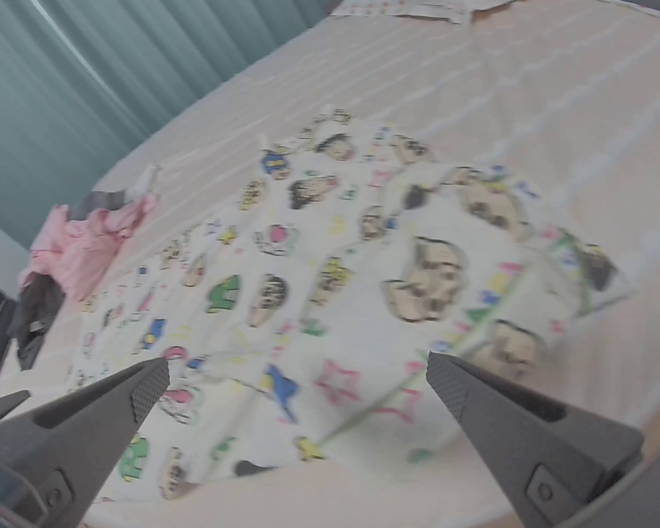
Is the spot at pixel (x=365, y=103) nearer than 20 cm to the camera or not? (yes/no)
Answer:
no
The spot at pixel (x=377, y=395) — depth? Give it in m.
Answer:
Around 0.142 m.
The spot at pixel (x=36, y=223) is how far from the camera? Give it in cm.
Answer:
I'd say 139.6 cm.
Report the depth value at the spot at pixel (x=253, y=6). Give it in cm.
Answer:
The camera is 101.1 cm from the spot at pixel (x=253, y=6).
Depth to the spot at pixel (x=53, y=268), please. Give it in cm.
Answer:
About 44.8 cm.
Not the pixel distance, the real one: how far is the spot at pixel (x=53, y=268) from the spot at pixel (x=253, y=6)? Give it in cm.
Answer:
It comes to 150.1 cm.
